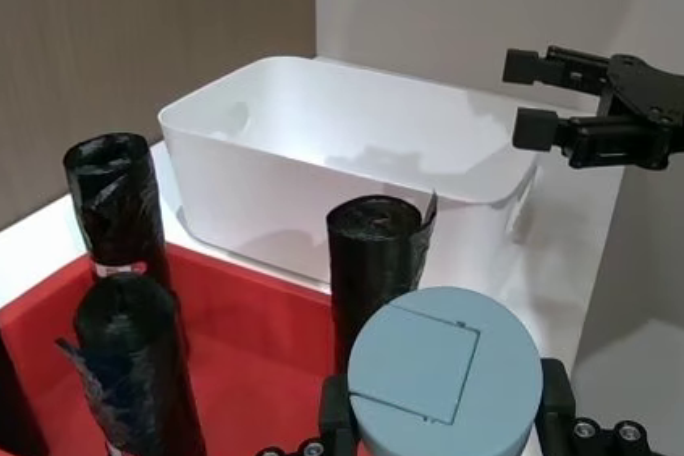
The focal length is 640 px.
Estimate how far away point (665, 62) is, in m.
0.834
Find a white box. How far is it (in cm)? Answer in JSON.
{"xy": [283, 139], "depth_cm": 68.9}
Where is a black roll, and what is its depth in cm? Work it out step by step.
Location: (130, 361)
Opposite edges: (99, 424), (194, 403)
Apparent span = √((194 - 99)² + (424 - 403)²) = 97 px
Actual span ≈ 3.9 cm
Depth = focal length · actual span / apparent span = 640 · 3.9 / 97 = 25.7 cm
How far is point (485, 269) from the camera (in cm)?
47.7
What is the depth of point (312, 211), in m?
0.486
